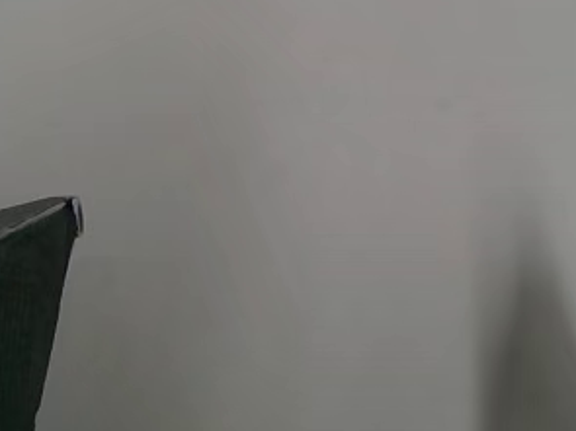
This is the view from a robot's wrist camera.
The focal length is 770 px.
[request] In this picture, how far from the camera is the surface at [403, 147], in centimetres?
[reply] approx. 12.6 cm
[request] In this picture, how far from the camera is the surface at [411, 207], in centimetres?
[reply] approx. 12.0 cm
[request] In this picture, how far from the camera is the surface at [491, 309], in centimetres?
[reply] approx. 11.3 cm
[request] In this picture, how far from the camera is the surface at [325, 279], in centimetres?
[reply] approx. 11.3 cm
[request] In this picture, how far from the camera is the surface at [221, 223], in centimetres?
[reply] approx. 11.4 cm
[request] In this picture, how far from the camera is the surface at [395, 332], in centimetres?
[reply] approx. 11.0 cm
